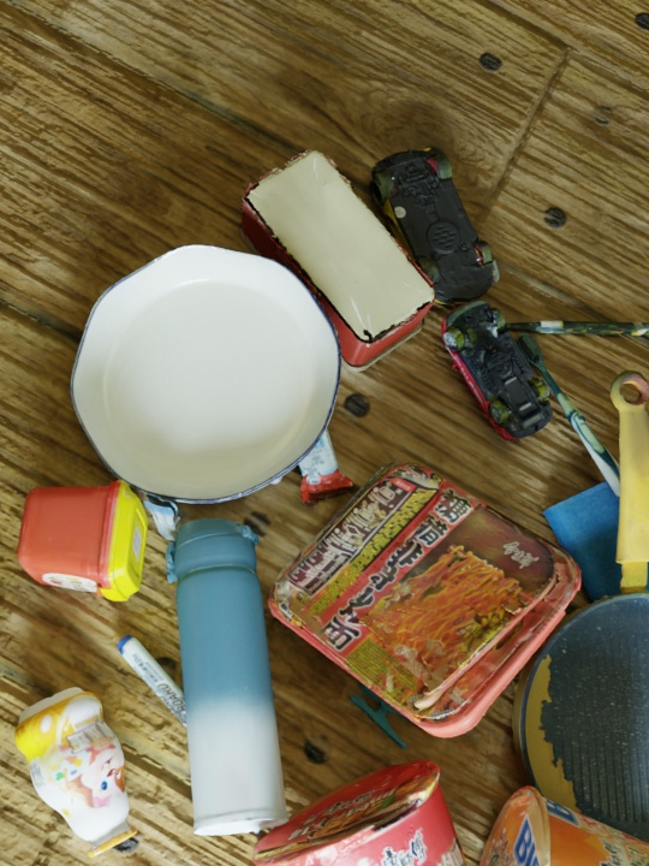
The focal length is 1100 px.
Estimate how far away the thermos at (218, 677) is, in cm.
78.2
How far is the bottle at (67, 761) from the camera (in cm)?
75.7
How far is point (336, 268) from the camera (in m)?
0.862
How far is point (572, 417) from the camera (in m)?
0.888
